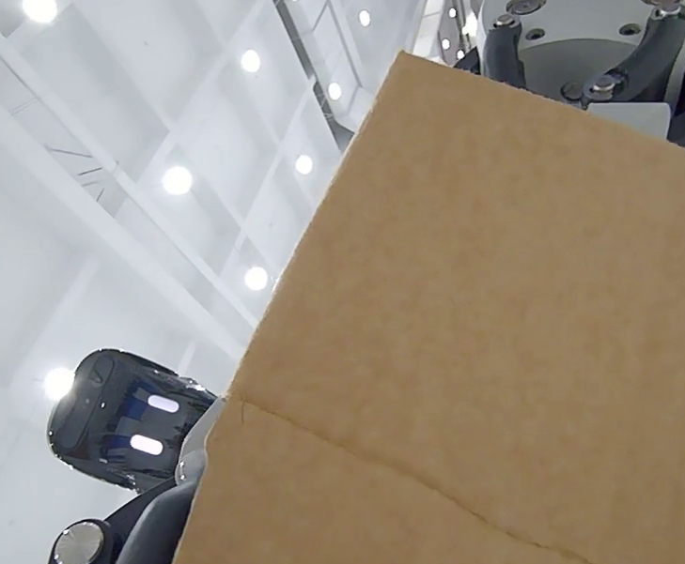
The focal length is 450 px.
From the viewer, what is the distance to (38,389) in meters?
4.01

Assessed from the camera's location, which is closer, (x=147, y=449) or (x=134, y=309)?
(x=147, y=449)

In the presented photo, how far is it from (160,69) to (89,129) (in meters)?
1.10

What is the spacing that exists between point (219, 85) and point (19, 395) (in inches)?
163.04

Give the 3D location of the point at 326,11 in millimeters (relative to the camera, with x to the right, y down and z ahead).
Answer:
(-316, -4038, 6869)

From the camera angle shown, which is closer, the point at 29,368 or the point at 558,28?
the point at 558,28

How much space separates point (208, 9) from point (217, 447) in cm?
644.4

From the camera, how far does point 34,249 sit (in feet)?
13.27

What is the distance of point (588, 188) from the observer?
0.223 ft

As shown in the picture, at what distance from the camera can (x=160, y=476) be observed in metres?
0.49

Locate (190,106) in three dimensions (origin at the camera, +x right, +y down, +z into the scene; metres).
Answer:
(-1.841, -2.041, 5.234)

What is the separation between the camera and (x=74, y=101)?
4.25 metres

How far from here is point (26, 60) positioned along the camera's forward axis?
12.811ft

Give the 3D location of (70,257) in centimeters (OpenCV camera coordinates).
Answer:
(-276.3, -24.3, 429.8)

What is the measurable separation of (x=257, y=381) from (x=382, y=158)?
40 millimetres

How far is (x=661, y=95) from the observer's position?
12.2cm

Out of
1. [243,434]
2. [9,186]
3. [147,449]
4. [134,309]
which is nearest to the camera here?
[243,434]

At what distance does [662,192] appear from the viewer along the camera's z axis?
6.7 cm

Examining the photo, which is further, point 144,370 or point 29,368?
point 29,368

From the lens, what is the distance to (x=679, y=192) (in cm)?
6.7

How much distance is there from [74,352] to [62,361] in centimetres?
14.0

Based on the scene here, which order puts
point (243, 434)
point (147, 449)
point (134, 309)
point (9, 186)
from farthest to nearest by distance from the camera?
point (134, 309), point (9, 186), point (147, 449), point (243, 434)

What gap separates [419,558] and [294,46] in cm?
763.6
